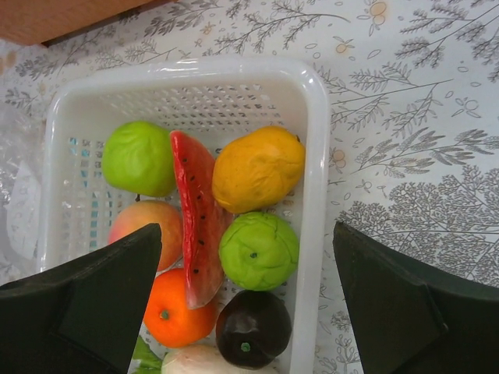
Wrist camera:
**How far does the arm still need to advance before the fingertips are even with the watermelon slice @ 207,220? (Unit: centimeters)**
around 7.6 cm

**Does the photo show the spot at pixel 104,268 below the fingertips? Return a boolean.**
true

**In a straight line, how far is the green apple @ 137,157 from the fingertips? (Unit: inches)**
around 6.6 in

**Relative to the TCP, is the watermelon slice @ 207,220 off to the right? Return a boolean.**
false

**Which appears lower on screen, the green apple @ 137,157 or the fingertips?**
the fingertips

